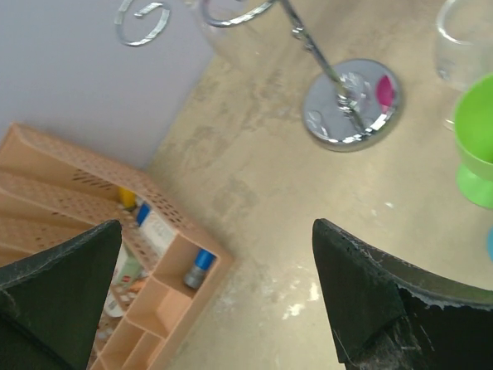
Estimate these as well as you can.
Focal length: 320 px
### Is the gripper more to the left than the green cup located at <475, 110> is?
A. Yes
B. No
A

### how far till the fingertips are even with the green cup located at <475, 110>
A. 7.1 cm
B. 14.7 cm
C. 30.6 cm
B

